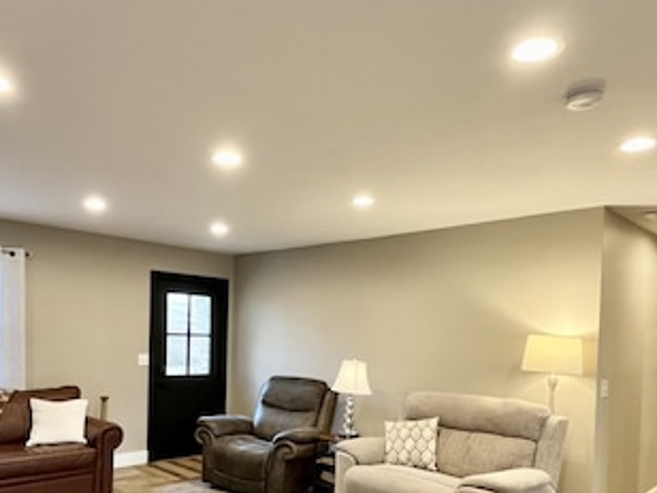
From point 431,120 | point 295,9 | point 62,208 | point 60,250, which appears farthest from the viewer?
point 60,250

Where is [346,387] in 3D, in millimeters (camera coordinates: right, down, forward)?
(130, 1237, 4721)

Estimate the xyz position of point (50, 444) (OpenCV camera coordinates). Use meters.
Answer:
(-2.20, 1.56, 3.98)

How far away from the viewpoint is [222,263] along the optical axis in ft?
21.6

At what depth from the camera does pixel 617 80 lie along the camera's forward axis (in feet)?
7.41

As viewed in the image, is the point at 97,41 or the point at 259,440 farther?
the point at 259,440

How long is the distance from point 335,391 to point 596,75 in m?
3.35

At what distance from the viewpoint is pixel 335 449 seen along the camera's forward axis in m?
4.15

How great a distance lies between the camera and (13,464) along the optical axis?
359 cm

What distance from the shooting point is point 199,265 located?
20.7ft

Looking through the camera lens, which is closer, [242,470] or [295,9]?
[295,9]

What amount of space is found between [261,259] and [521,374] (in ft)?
10.5

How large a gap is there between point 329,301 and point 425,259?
1138mm

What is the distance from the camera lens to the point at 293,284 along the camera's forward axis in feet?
19.8

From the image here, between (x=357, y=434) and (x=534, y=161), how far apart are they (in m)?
3.02

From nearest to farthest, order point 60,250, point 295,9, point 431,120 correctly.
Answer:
point 295,9 → point 431,120 → point 60,250

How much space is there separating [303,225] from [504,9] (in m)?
3.17

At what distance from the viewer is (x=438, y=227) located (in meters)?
4.92

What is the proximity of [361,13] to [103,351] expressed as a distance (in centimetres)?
457

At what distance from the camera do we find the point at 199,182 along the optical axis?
3.54 meters

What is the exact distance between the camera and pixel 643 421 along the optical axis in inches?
186

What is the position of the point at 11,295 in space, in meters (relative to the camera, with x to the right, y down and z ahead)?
(-2.78, 0.44, 4.59)

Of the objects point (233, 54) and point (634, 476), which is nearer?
point (233, 54)
